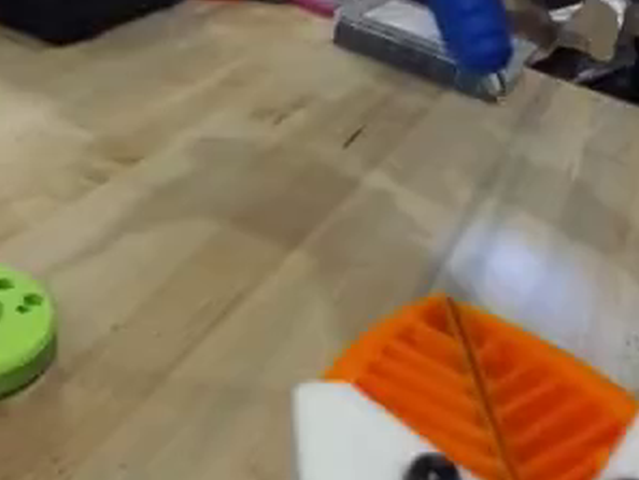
which farther pixel <24, 466> vs pixel <209, 414>: Pixel <209, 414>
pixel <345, 248> to pixel <24, 466> dist: 26.7cm
point-to-point distance pixel <543, 300>–pixel <463, 123>: 26.8cm
camera distance pixel <463, 123> minus pixel <248, 240>: 24.4cm
estimated 3D distance, pixel <209, 414> to pixel <248, 240>: 15.9cm
estimated depth of pixel <345, 248>: 53.0cm
deeper object, pixel <543, 300> vs pixel <366, 7>: Pixel <366, 7>
